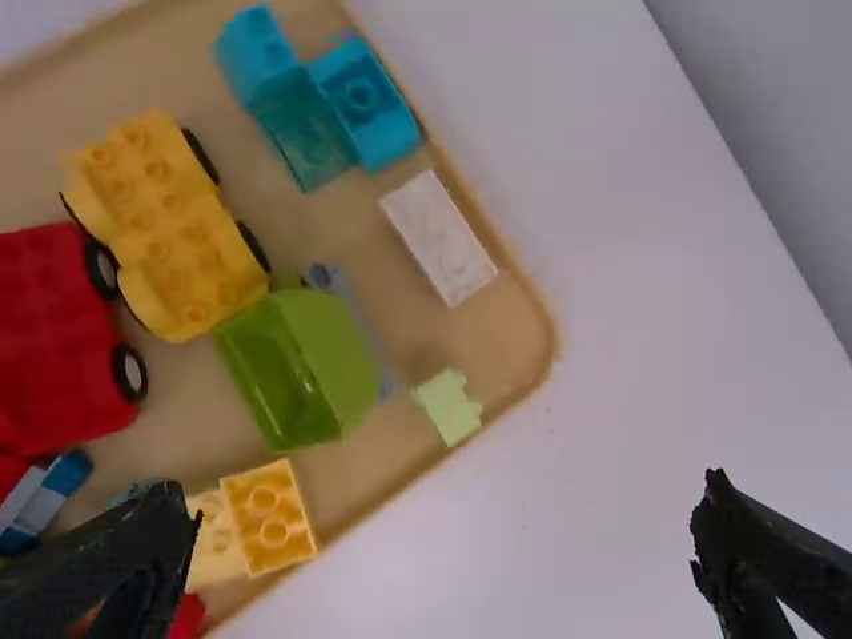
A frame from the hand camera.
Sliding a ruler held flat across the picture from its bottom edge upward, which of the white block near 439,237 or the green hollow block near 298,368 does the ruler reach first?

the green hollow block

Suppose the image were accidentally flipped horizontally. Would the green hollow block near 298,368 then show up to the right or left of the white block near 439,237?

right

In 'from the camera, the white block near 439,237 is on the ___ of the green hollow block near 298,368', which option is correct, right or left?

right

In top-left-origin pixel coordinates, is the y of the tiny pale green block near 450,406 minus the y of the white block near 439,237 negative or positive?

positive

